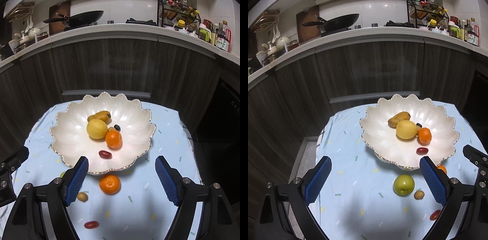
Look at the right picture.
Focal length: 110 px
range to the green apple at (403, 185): 0.192 metres
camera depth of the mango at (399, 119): 0.341 metres
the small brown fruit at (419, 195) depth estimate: 0.185 metres
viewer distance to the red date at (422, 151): 0.265 metres
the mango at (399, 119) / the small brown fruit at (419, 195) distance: 0.225 metres
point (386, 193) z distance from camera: 0.215 metres
